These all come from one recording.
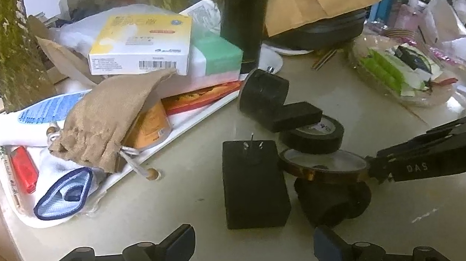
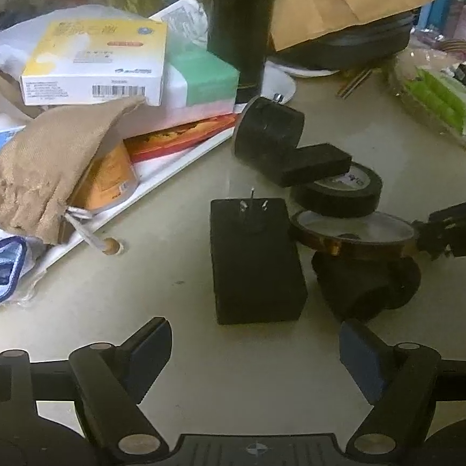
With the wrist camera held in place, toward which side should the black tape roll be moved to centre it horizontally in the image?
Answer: Left.
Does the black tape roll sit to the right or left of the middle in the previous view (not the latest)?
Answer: Right.
